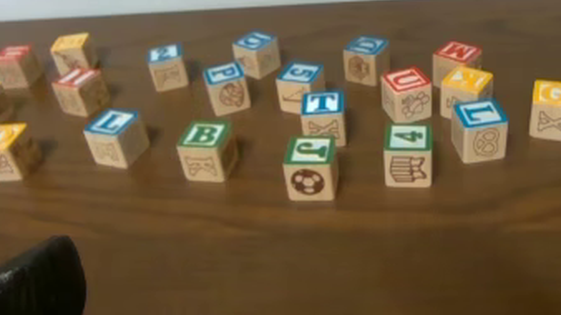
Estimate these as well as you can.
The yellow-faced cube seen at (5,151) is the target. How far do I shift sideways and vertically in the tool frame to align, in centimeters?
left: 23.9 cm; down: 12.7 cm

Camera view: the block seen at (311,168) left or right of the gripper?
left

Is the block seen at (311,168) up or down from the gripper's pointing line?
down

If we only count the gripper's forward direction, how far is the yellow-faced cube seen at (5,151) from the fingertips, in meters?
0.248 m

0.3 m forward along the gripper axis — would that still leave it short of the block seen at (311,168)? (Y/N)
N

